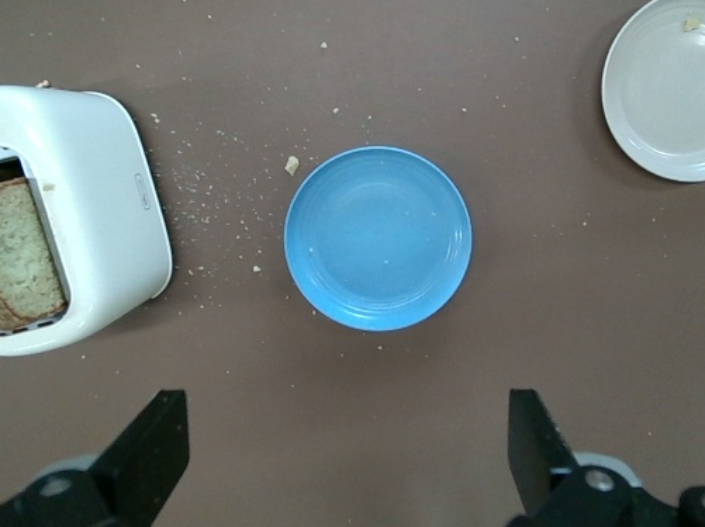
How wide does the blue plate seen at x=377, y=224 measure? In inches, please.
7.7 in
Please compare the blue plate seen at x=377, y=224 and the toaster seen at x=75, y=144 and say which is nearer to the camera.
the toaster
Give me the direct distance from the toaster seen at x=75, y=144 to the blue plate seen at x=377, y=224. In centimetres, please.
29.6 cm
